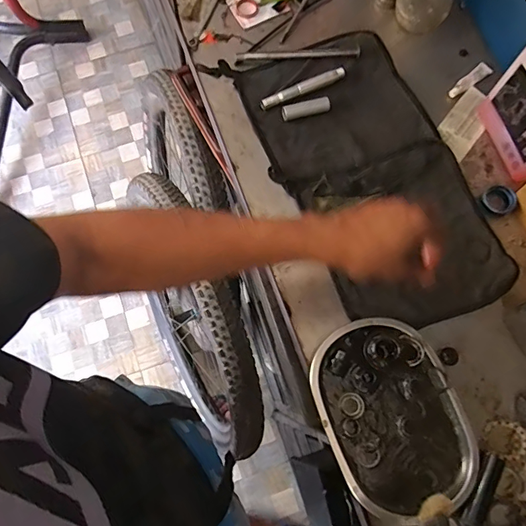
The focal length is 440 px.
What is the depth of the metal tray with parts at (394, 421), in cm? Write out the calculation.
Opposite edges: (373, 318), (456, 510)
Real size ≈ 24.3 cm
Apparent size = √((456 − 373)² + (510 − 318)²) = 209 px
Distance = focal length × real size / apparent size = 440 × 24.3 / 209 = 51.2 cm
